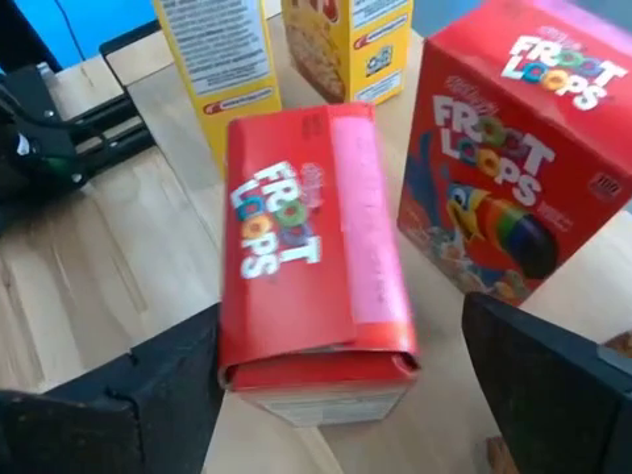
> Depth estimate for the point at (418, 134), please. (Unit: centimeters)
16.4 cm
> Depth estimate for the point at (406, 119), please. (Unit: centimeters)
26.9 cm
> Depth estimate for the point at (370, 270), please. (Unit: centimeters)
9.0 cm
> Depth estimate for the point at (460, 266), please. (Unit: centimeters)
19.9 cm
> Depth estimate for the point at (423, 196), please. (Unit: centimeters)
18.8 cm
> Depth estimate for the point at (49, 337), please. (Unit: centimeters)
37.4 cm
